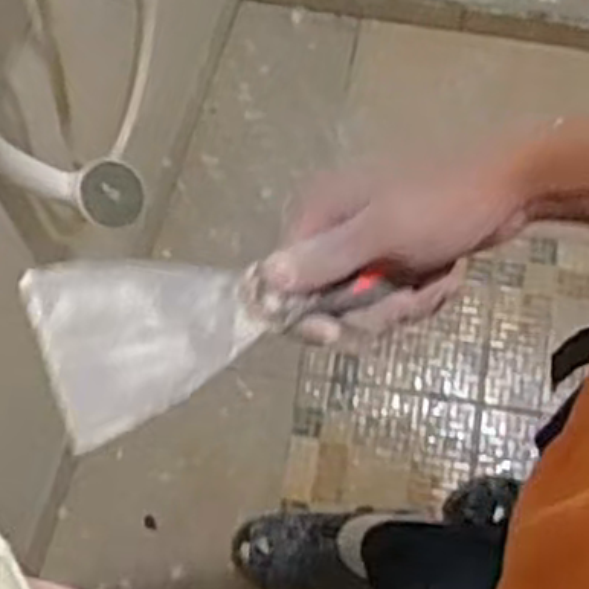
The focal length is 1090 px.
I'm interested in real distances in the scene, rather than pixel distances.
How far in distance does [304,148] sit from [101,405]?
124.4 centimetres

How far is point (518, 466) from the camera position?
5.121 feet

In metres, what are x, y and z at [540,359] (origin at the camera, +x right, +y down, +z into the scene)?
(0.356, 0.093, 1.588)

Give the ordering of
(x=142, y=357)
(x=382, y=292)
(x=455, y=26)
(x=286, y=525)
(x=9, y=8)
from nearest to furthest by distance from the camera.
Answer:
(x=142, y=357), (x=382, y=292), (x=9, y=8), (x=286, y=525), (x=455, y=26)

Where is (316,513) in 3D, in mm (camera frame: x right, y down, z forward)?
(29, 286, 1465)

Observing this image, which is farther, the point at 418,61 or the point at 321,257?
the point at 418,61

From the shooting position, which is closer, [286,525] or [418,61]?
[286,525]

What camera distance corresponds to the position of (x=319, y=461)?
153.2 centimetres

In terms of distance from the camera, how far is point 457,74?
168.3 cm

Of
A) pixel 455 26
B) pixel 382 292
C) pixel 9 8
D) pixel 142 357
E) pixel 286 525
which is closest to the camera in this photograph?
pixel 142 357

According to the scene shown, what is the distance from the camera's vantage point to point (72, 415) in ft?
1.448

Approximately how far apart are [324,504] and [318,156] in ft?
1.690

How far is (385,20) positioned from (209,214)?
15.93 inches

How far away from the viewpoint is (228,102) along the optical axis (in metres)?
1.617

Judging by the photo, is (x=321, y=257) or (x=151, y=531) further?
(x=151, y=531)

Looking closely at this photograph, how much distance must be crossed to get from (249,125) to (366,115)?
187mm

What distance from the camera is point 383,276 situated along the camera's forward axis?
497 millimetres

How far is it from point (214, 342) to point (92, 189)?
0.575m

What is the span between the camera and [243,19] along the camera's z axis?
5.236 feet

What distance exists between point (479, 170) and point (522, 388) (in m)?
0.346

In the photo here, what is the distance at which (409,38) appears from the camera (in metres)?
1.666

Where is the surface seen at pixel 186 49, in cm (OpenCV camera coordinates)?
(-15.7, -35.7, 157.5)

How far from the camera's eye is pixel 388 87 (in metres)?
1.674
